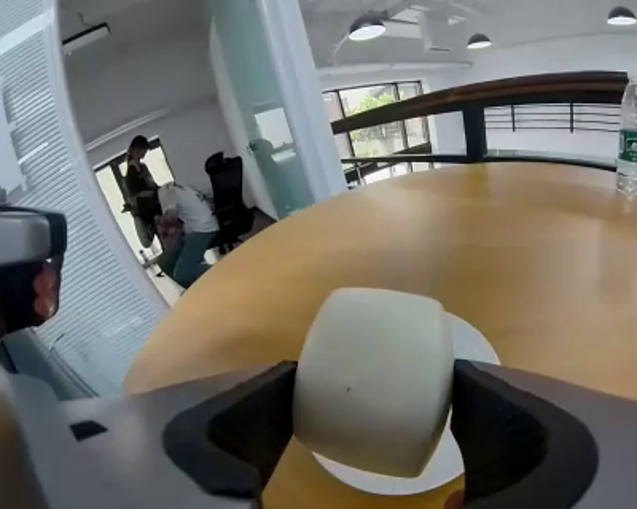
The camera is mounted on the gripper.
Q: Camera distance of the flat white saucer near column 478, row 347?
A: approximately 0.155 meters
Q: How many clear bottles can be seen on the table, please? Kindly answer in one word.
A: One
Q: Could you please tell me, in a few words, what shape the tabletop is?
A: Round, with a curved edge
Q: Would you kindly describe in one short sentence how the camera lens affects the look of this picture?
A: The wide-angle lens makes straight lines look curved, especially on the left side.
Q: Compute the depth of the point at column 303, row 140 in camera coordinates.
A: approximately 1.094 meters
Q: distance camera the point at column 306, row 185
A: approximately 1.244 meters
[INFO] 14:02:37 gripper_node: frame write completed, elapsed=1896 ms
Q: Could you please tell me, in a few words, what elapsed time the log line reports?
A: 1896 ms
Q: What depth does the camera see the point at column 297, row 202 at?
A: approximately 1.504 meters
